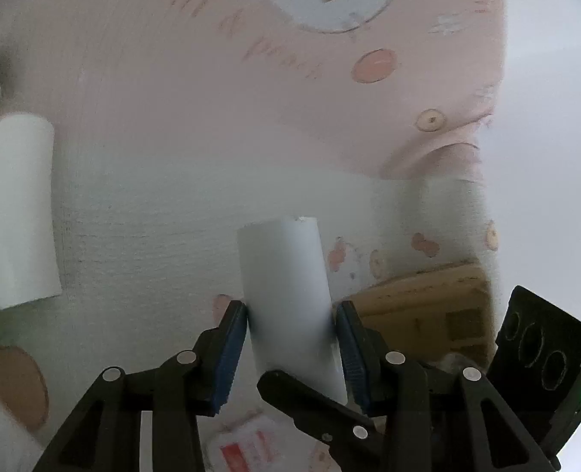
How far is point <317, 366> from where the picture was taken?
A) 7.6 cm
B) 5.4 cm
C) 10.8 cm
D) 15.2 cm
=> C
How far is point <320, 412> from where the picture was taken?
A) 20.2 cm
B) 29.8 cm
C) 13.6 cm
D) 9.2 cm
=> D
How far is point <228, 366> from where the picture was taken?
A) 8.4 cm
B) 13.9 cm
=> A
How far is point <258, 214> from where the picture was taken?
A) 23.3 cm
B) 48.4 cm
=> A
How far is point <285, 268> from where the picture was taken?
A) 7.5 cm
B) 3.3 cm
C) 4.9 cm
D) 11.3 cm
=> D
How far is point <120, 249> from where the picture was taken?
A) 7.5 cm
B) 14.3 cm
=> B
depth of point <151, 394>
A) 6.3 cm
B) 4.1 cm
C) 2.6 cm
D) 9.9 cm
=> A
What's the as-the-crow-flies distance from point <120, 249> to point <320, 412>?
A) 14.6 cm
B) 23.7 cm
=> A
